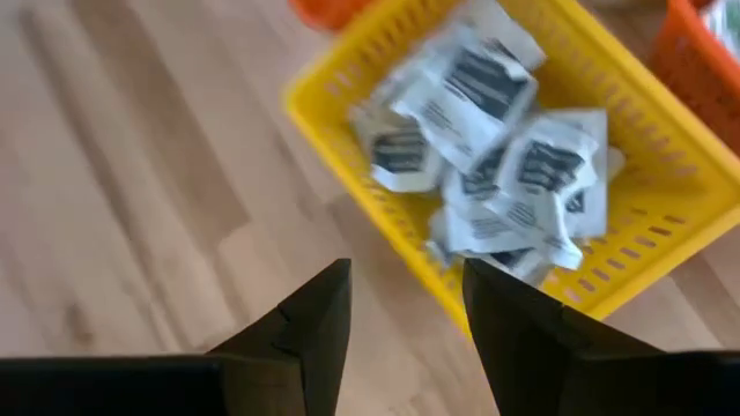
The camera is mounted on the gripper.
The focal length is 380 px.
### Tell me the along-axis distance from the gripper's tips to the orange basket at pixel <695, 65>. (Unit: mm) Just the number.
58

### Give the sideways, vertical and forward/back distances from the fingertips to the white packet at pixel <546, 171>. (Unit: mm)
right: 60, up: 15 and forward: 54

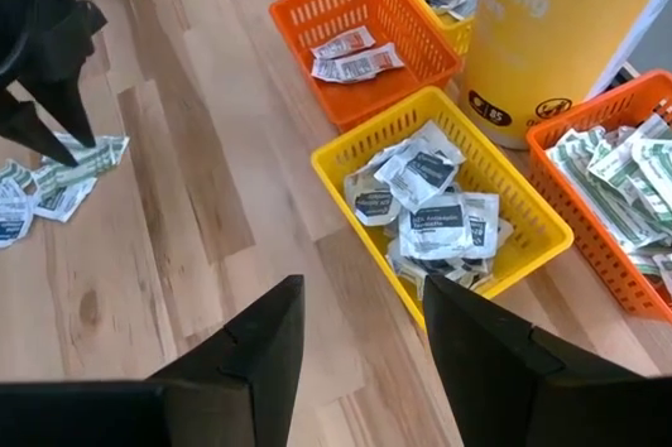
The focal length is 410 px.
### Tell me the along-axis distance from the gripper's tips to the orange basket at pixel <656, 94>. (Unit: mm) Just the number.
209

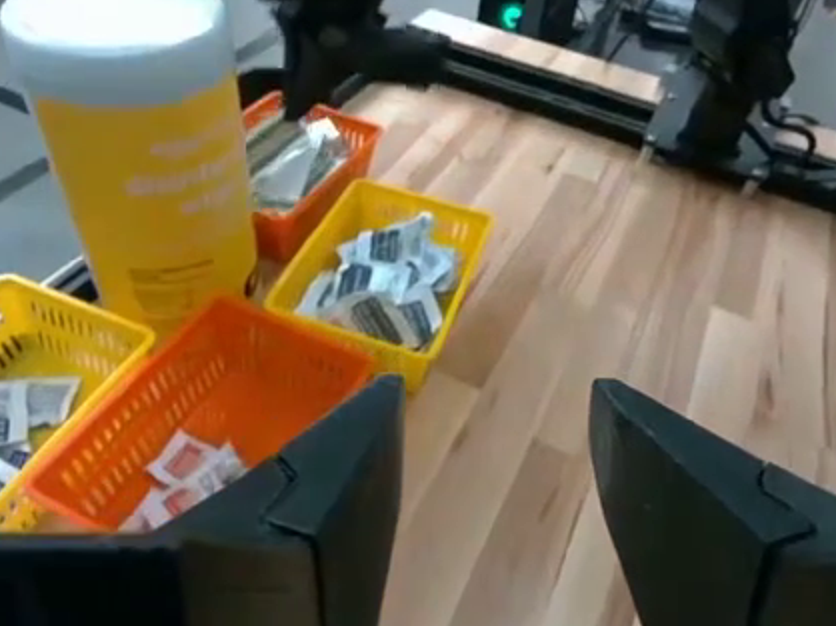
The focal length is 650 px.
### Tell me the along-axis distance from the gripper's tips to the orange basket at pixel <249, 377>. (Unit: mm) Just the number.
287

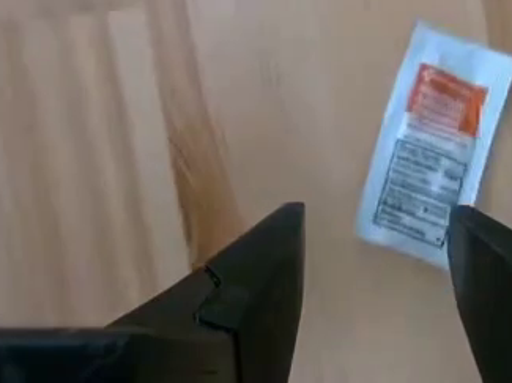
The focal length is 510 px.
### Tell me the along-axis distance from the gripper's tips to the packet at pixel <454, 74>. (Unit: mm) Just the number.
49

